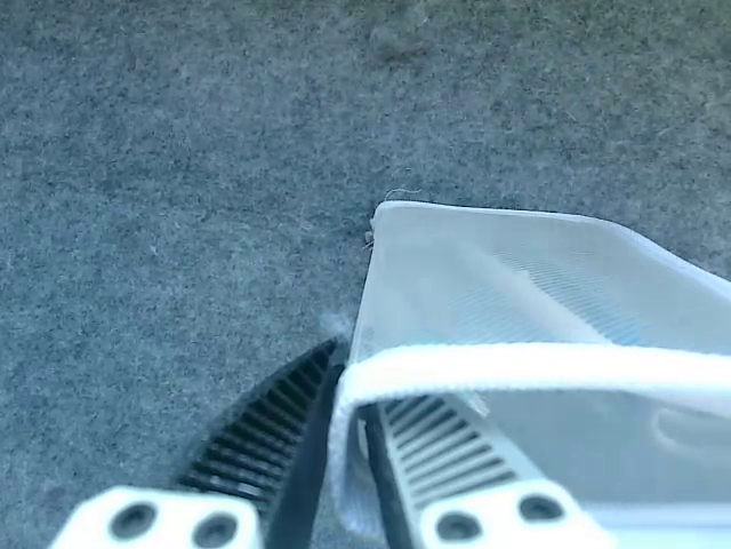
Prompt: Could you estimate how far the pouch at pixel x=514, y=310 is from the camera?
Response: About 27.2 cm from the camera.

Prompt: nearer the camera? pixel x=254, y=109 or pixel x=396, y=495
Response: Looks like pixel x=396, y=495.

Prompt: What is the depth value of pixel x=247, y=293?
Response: Looks like 28.9 cm.

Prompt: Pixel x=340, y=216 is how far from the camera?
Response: The camera is 29.3 cm from pixel x=340, y=216.

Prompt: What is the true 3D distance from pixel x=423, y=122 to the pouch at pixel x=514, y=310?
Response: It comes to 11.9 cm.

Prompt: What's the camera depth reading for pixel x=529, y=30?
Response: Pixel x=529, y=30 sits about 30.6 cm away.

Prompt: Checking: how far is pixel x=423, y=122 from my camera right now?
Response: It's 29.9 cm away.

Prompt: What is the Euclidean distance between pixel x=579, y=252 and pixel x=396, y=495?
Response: Roughly 23.0 cm in a straight line.

